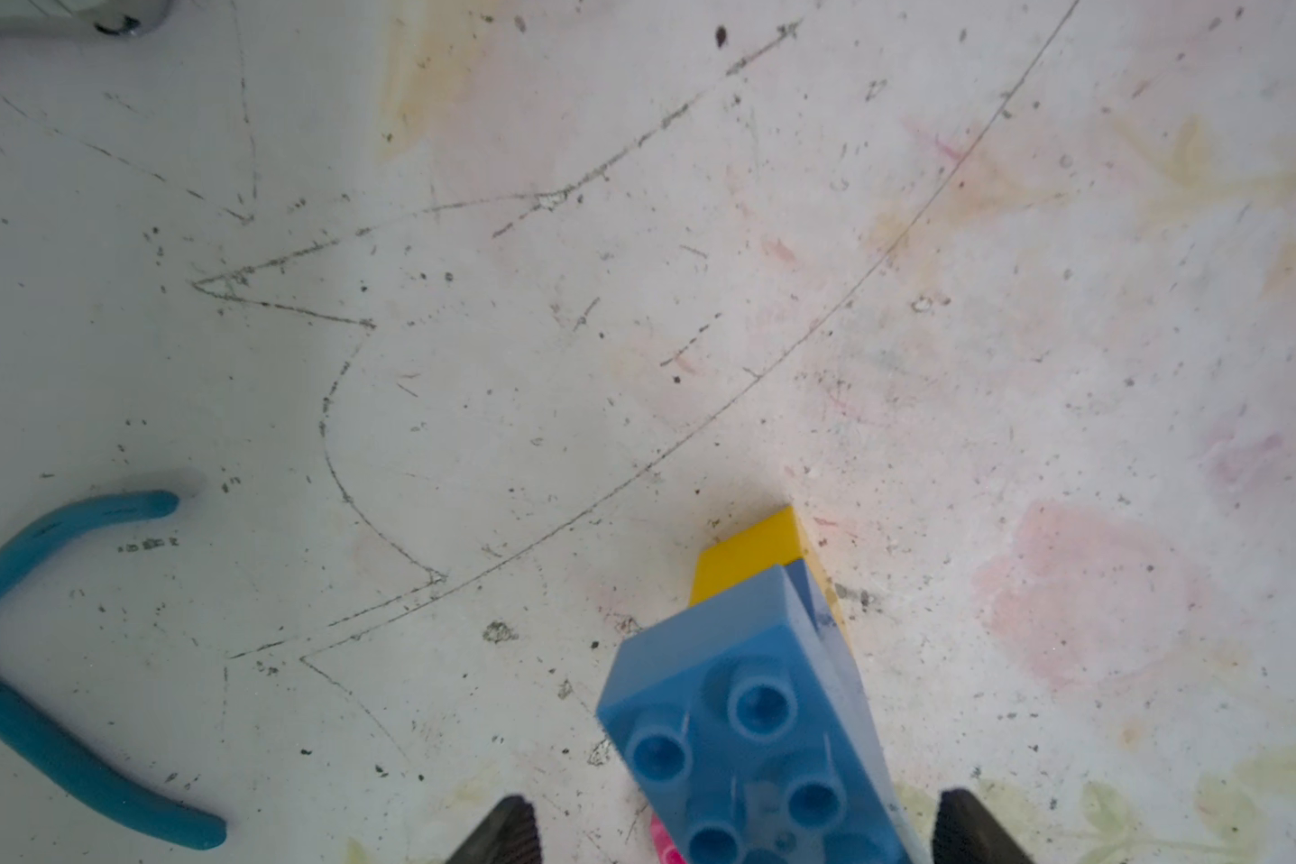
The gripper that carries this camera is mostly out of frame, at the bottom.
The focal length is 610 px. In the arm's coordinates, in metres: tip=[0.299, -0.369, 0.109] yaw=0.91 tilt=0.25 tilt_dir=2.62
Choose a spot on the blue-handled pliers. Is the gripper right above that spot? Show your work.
Blue-handled pliers: pixel (37, 739)
Where the gripper would land: (737, 829)
Offset right in the image ≈ -0.231 m
Offset up in the image ≈ -0.047 m (measured parallel to the ground, though from here the point appears above the landing spot)
Image right, in the arm's axes = (cos(yaw), sin(yaw)) = (cos(0.91), sin(0.91)) = (0.614, 0.790)
Image up, in the arm's axes = (-sin(yaw), cos(yaw)) = (-0.790, 0.614)
Move = offset right * image right + offset up * image up = -0.231 * (0.614, 0.790) + (-0.047) * (-0.790, 0.614) = (-0.105, -0.211) m
Target = tip + move = (0.299, -0.369) + (-0.105, -0.211) = (0.194, -0.580) m
Distance to move = sqrt((-0.105)^2 + (-0.211)^2) = 0.236 m
Lined up (within 0.02 m)? 0.236 >= 0.02, so no
